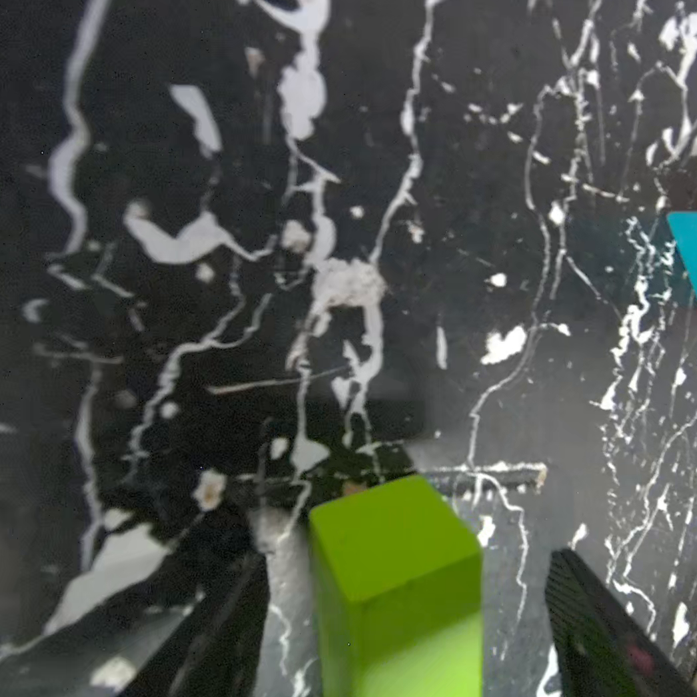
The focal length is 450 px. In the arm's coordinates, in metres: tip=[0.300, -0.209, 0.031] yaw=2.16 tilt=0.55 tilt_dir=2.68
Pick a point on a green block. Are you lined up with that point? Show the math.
Green block: at (394, 596)
Where the gripper would land: (410, 577)
Error right in the image ≈ -0.009 m
Error up in the image ≈ 0.008 m, ignoring height (the point only appears below the landing spot because of the viewpoint)
Image right, in the arm's axes = (cos(yaw), sin(yaw)) = (cos(2.16), sin(2.16)) = (-0.556, 0.831)
Image up, in the arm's axes = (-sin(yaw), cos(yaw)) = (-0.831, -0.556)
Move = error right × image right + error up × image up = -0.009 × (-0.556, 0.831) + 0.008 × (-0.831, -0.556) = (-0.002, -0.012) m
Goal = tip + move = (0.300, -0.209) + (-0.002, -0.012) = (0.298, -0.221) m
Length of the move = √((-0.002)² + (-0.012)²) = 0.012 m
Lined up (within 0.02 m)? 0.012 < 0.02, so yes
